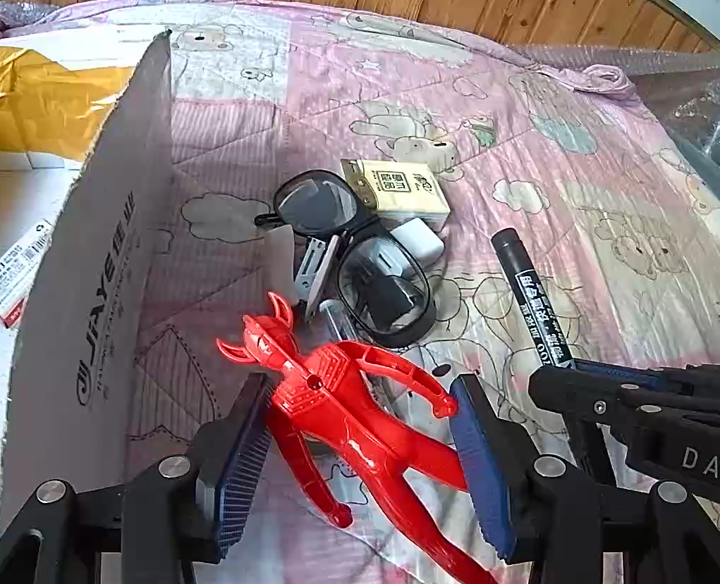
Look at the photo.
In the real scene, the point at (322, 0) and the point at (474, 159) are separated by 331mm, point to point.
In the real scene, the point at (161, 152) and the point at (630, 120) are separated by 685mm, point to point.
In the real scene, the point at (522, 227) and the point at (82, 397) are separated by 339mm, point to point.
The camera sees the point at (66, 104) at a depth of 227mm.
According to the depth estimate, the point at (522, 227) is 351mm from the camera.
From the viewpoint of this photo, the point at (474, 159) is 399mm away.
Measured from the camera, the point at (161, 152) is 243mm away.
